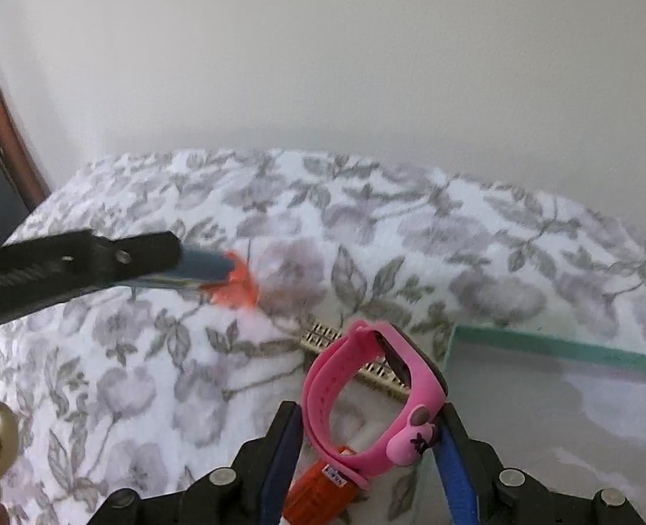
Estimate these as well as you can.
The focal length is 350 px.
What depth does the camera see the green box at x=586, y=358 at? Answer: 0.163 m.
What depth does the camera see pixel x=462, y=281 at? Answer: 0.237 m.
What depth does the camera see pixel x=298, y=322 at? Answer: 0.245 m.
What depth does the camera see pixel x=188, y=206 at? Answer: 0.393 m.
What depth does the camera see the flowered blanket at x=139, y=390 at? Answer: 0.228 m.
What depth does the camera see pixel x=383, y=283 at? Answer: 0.255 m.
